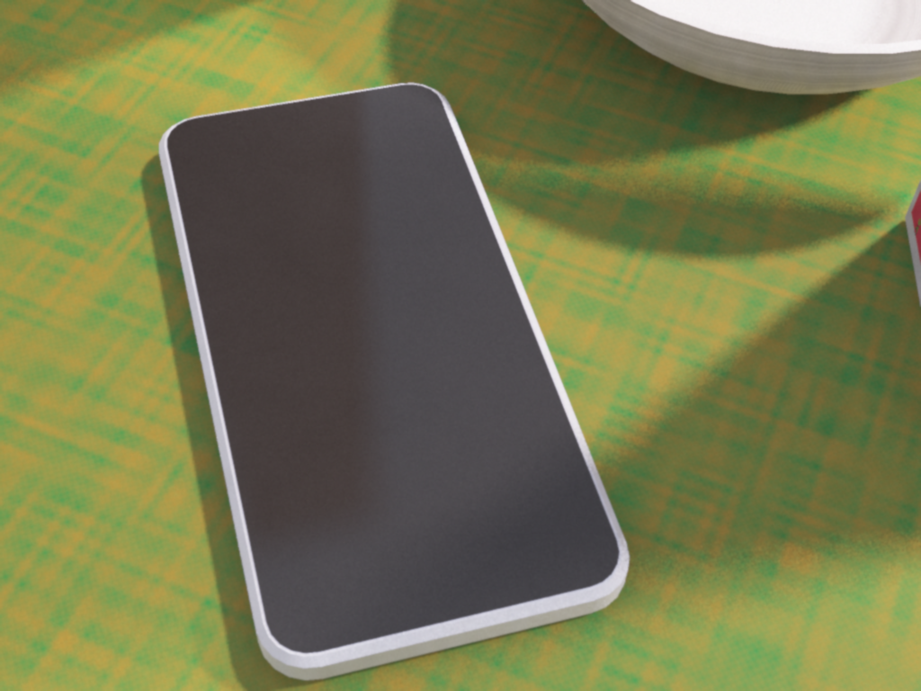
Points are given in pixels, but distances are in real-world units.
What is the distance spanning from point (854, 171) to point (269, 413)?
6.16 inches

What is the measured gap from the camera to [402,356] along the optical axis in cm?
27.7

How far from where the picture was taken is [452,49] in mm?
350

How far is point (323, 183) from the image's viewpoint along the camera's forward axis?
0.307m

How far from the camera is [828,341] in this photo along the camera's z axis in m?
0.294

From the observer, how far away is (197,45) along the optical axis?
348 mm

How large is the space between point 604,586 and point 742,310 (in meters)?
0.082

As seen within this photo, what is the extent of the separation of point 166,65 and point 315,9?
4.3 centimetres

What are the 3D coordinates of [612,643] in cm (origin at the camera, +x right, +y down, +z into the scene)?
(2.8, 5.5, 24.8)

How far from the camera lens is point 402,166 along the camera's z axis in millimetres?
311

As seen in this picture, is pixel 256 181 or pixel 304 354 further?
pixel 256 181

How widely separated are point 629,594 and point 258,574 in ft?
0.227

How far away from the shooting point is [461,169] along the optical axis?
311mm

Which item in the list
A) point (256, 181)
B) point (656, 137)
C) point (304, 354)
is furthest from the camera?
point (656, 137)

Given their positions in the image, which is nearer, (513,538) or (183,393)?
(513,538)

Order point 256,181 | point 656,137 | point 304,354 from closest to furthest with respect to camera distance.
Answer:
point 304,354, point 256,181, point 656,137

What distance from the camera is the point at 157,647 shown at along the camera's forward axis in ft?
0.802

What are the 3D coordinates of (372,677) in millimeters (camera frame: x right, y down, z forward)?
(-16, 60, 242)

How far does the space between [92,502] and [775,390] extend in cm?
14.2

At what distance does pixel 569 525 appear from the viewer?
0.831 ft

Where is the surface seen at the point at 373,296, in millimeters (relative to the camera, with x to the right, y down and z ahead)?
(-18, -10, 287)

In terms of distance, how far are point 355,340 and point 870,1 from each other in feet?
0.592
